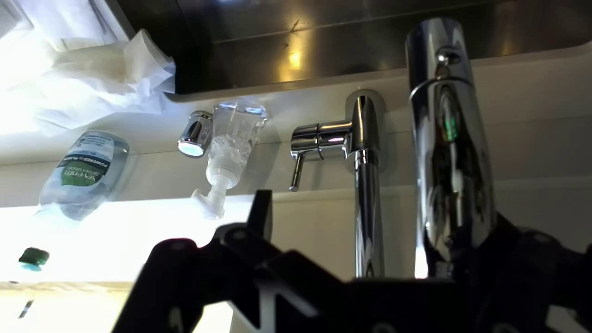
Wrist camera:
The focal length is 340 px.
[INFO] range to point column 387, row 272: 41.0 cm
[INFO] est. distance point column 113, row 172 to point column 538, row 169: 60.7 cm
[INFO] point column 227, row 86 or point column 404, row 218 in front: point column 404, row 218
